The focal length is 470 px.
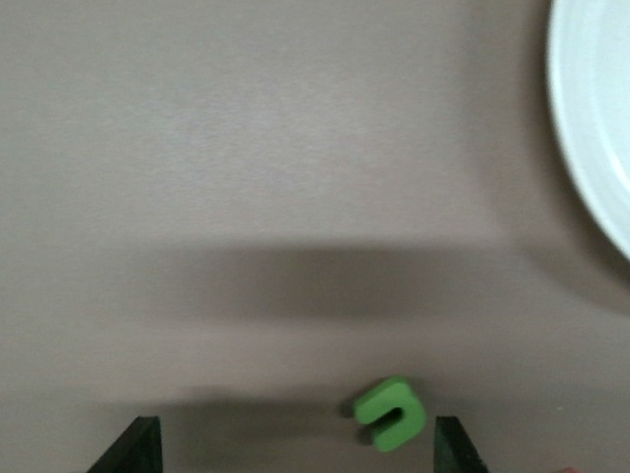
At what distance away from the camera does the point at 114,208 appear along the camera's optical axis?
0.589 feet

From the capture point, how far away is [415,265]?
0.183 metres

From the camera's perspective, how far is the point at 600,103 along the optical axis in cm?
17.0

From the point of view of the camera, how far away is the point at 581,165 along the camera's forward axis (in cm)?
16.0

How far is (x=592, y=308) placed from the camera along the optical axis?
0.185 m

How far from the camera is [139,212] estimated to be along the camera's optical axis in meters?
0.180

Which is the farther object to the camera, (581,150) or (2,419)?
(2,419)

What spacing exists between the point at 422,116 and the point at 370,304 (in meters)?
0.076

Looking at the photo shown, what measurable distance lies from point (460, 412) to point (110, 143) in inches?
6.90

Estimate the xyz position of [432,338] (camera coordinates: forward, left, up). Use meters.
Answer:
(0.185, -0.048, -0.041)

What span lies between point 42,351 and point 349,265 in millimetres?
125

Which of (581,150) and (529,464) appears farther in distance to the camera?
(529,464)

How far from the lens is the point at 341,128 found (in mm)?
179

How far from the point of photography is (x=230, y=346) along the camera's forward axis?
18.4 cm

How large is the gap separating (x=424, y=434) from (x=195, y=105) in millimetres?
160

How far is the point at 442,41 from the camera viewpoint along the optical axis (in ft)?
0.581

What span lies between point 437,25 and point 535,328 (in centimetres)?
12.6

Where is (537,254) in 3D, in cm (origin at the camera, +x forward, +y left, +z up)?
(18.4, -8.9, -0.7)

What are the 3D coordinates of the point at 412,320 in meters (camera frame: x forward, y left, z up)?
(0.185, -0.039, -0.034)

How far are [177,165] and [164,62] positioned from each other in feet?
0.126
